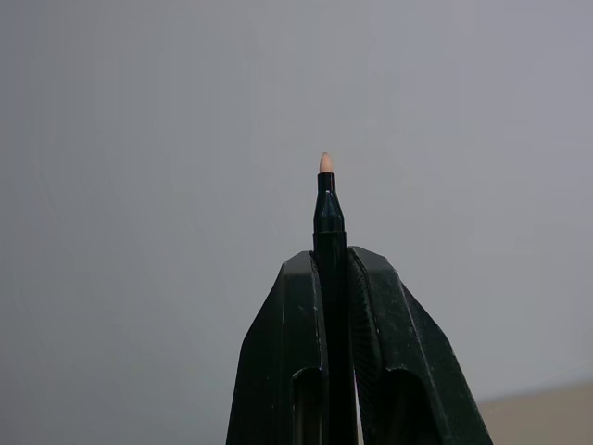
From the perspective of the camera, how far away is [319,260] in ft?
0.32

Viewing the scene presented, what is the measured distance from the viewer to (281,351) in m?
0.06

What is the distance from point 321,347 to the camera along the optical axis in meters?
0.06

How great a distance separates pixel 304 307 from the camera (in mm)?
72

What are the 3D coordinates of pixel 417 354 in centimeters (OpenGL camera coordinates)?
(2.0, -2.2, -6.2)

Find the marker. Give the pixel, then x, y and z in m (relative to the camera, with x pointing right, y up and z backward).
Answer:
(328,218), at (0.008, 0.002, -0.099)

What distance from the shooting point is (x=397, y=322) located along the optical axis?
2.63 inches

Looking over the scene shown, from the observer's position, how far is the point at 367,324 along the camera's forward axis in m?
0.07

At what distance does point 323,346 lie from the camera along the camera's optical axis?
0.213ft

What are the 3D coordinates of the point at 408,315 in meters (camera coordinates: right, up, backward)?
(0.021, -0.017, -0.069)

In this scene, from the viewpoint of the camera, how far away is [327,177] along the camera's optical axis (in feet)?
0.34
